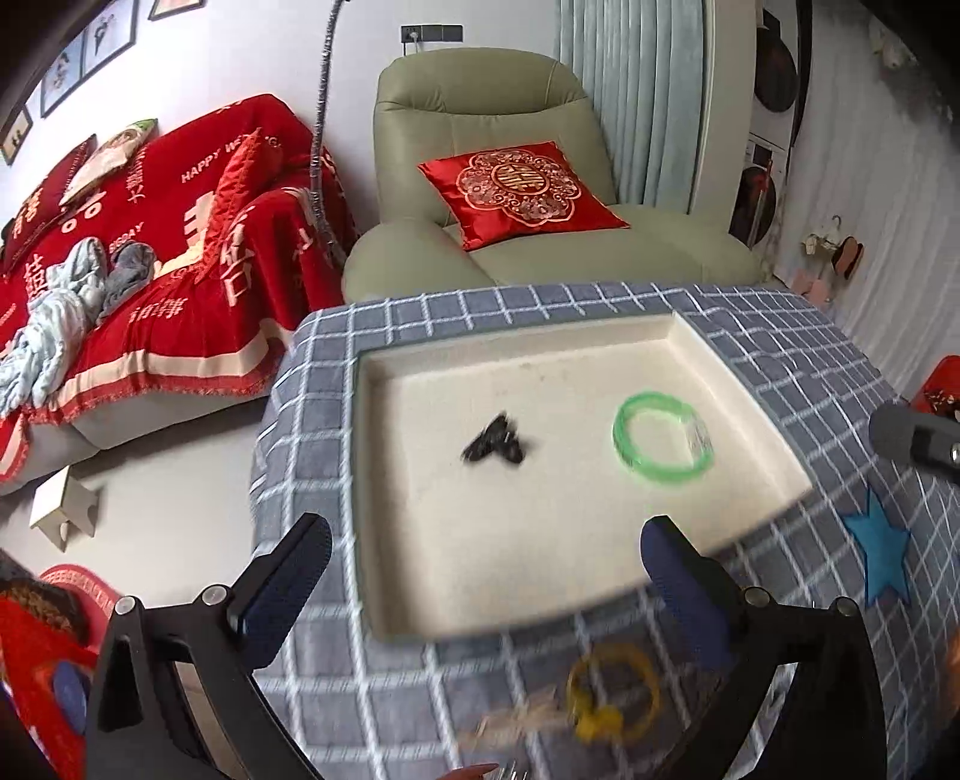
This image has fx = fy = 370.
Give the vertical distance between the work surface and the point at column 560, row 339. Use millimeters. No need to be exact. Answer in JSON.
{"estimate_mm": 16}
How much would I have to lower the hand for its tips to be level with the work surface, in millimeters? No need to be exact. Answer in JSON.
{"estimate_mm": 79}
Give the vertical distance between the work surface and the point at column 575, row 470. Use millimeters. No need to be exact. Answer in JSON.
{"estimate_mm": 0}
